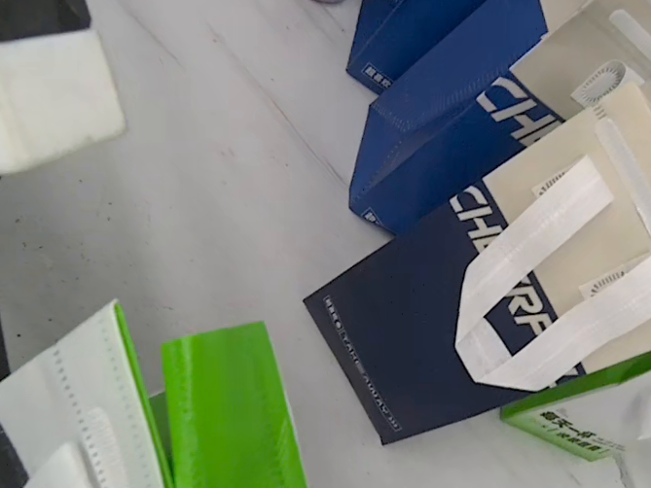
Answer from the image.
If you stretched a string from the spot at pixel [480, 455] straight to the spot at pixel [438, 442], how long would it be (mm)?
47

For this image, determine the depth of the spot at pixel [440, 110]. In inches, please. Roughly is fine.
19

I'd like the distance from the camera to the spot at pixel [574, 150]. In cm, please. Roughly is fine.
33

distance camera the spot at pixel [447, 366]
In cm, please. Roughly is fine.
41

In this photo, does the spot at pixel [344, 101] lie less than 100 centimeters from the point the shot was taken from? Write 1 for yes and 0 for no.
1

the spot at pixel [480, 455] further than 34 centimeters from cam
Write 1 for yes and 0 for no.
1

